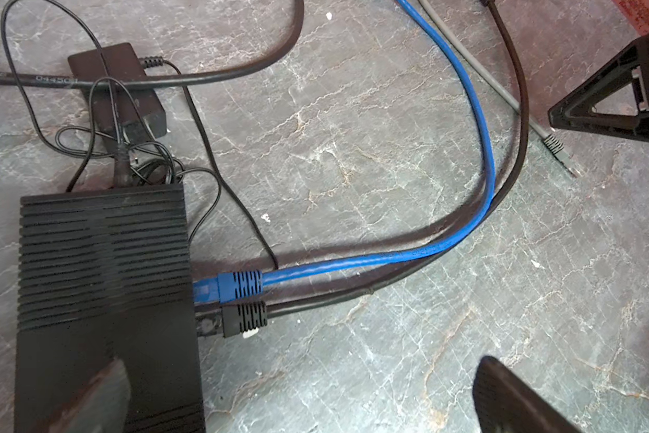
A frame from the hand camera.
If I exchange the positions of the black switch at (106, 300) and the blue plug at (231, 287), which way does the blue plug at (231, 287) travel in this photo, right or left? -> left
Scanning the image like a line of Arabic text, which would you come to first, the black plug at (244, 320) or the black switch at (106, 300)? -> the black plug
